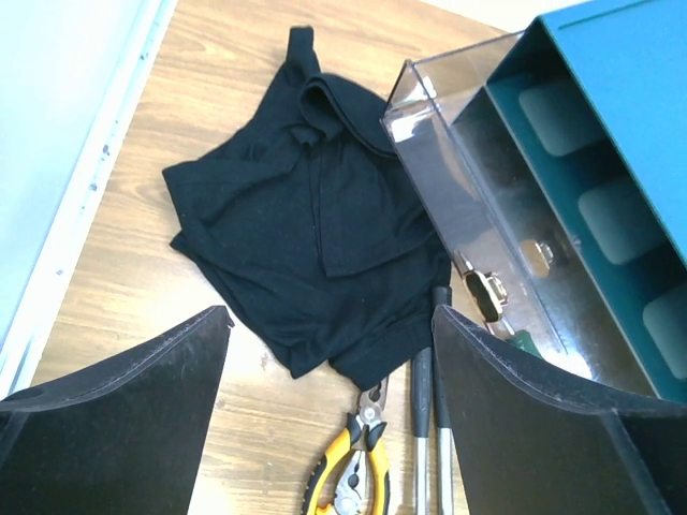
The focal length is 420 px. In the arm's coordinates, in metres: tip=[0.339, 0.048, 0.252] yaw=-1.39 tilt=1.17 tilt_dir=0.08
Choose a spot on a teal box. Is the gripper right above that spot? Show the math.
Teal box: pixel (616, 74)
Going straight down, the gripper lands at: (283, 356)
Offset right in the picture ≈ 0.225 m
Offset up in the picture ≈ 0.196 m
Picture right, in the arm's axes = (cos(yaw), sin(yaw)) = (cos(-1.39), sin(-1.39)) = (0.180, -0.984)
Picture up, in the arm's axes = (-sin(yaw), cos(yaw)) = (0.984, 0.180)
Move = offset right × picture right + offset up × picture up = 0.225 × (0.180, -0.984) + 0.196 × (0.984, 0.180) = (0.233, -0.186) m
New position = tip + move = (0.339, 0.048) + (0.233, -0.186) = (0.572, -0.138) m
Distance to move = √(0.233² + (-0.186)²) = 0.298 m
Lined up (within 0.02 m)? 0.298 ≥ 0.02, so no
